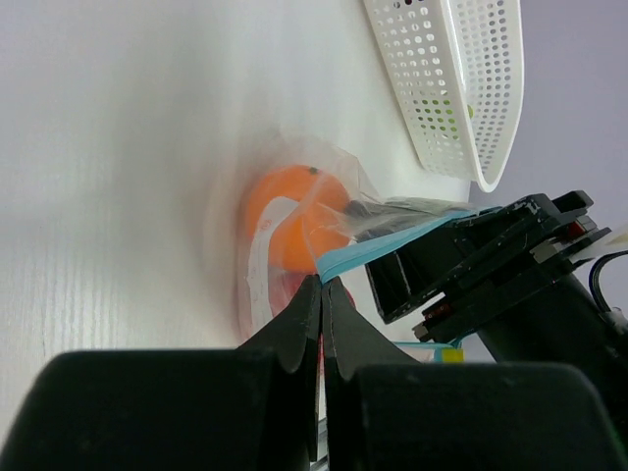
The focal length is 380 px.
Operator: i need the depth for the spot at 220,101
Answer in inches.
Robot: 9.9
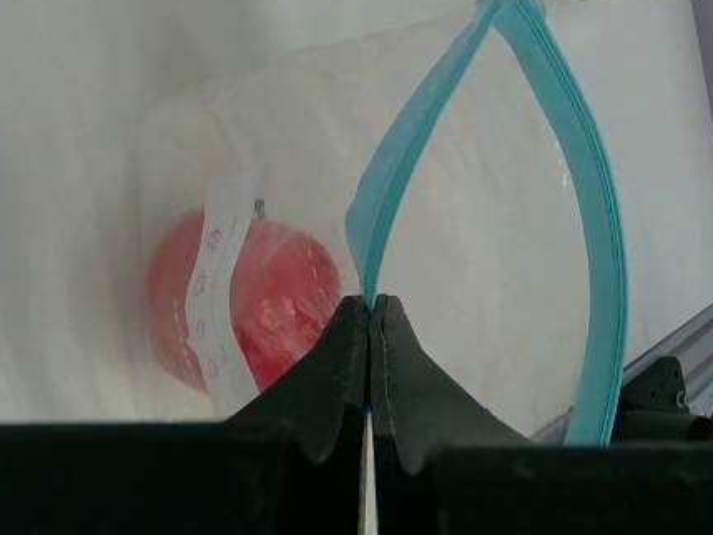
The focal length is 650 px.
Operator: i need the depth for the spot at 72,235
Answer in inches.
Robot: 10.4
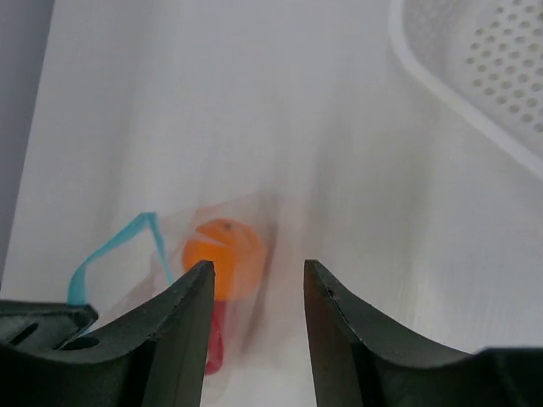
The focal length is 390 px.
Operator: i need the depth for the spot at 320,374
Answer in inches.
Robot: 4.1
